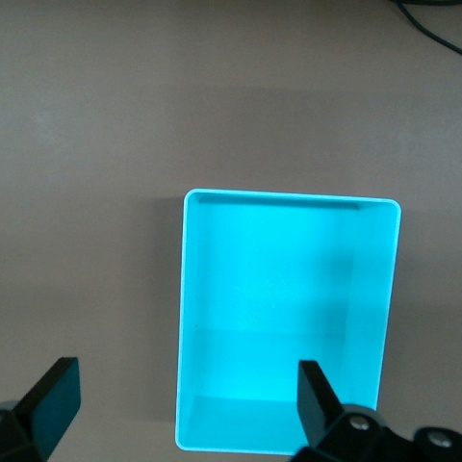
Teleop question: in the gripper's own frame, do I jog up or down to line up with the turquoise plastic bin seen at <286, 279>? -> down
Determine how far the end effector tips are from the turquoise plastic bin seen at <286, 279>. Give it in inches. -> 14.7 in
